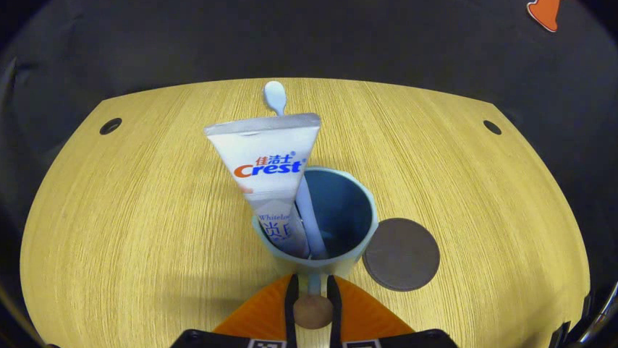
Say which is more distant from the camera: the point at 436,87 or the point at 266,17.
Options: the point at 266,17 | the point at 436,87
=> the point at 436,87
Please compute the straight-line distance between the point at 472,180 and the point at 383,92.
Options: 683 mm | 436 mm | 177 mm | 278 mm
=> 278 mm
Guess how far the point at 144,48 is from the lens.
Options: 73 mm | 152 mm | 317 mm
=> 317 mm
Length of the straight line joining the point at 401,17 and the point at 406,120?
Options: 98 mm | 242 mm | 154 mm | 380 mm
=> 242 mm
Determine whether the point at 472,180 is located at a distance greater than 500 mm from the camera.
Options: Yes | No
=> No
camera to the point at 383,92 distance pls
Options: 459 mm | 719 mm
=> 459 mm
I'd like the distance from the camera to the point at 406,120.
Options: 409 mm | 820 mm | 1643 mm | 204 mm
=> 409 mm
Tell me how far into the scene the point at 401,17 sits, measured from the camera.
Options: 321 mm | 1037 mm | 577 mm | 179 mm
=> 321 mm
